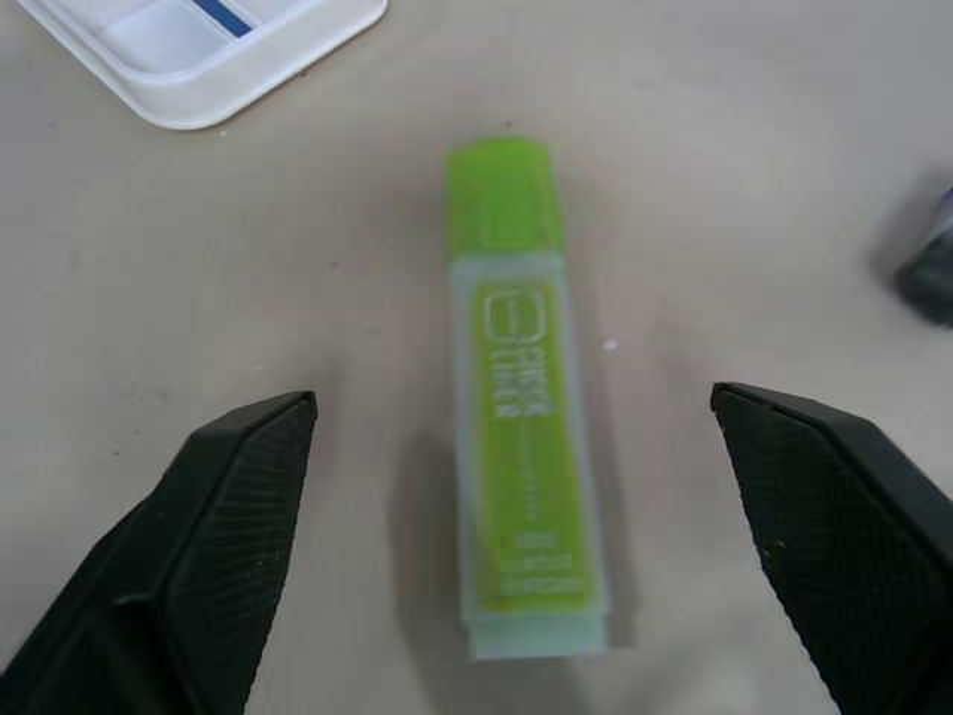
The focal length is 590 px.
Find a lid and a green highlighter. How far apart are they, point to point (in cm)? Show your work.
Lid: at (504, 212), depth: about 12.3 cm
Green highlighter: at (533, 596), depth: about 9.2 cm
Difference in the image plane: about 6.8 cm
Depth difference = 12.3 - 9.2 = 3.1 cm
Distance = sqrt(difference in the image plane^2 + depth difference^2) = sqrt(6.8^2 + 3.1^2) = 7.5 cm
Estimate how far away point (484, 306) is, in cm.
11.4
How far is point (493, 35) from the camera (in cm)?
17.2
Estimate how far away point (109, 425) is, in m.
0.121
